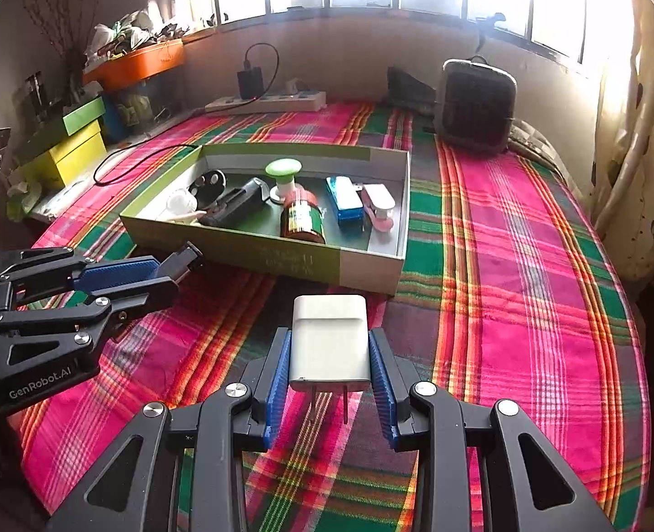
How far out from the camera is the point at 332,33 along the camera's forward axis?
42.9 cm

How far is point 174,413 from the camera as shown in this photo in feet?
0.22

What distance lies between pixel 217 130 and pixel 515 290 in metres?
0.49

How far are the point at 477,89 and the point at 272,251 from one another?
35.0cm

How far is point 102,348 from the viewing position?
8.7cm

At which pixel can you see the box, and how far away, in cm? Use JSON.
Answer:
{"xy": [365, 270], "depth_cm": 16.9}

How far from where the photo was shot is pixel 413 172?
295 mm

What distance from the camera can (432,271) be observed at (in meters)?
0.19

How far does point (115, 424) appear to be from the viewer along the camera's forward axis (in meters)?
0.12

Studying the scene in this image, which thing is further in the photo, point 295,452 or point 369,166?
point 369,166

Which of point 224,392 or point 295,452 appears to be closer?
point 224,392

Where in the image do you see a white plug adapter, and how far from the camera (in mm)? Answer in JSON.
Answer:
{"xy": [330, 342], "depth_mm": 109}

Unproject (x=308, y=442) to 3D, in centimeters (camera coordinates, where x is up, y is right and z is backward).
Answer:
(-8.9, -0.9, -12.1)

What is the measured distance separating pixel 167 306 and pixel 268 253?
73 millimetres

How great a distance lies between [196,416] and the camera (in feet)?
0.23

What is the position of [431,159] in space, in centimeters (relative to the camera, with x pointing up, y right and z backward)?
(13.4, 13.2, -31.9)

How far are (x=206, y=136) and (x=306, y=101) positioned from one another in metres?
0.19

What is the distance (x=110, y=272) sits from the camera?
0.424 ft

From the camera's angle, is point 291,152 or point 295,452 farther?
point 291,152

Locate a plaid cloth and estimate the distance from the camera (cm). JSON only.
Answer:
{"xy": [533, 279], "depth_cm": 18.4}
